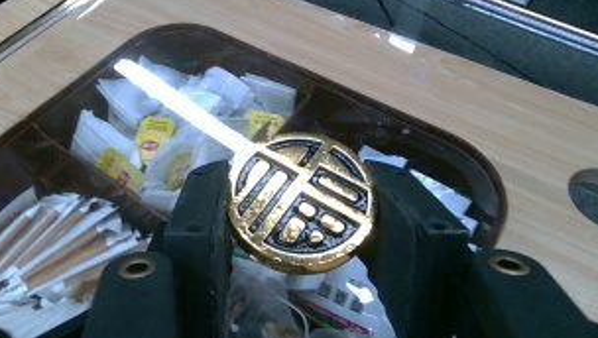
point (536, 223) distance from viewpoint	28.9 centimeters.
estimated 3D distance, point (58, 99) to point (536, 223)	31.3 centimeters.
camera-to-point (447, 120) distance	33.8 centimeters.
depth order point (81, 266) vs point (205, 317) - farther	Point (81, 266).
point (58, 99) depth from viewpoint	25.2 centimeters.
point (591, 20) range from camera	149.7 centimeters.
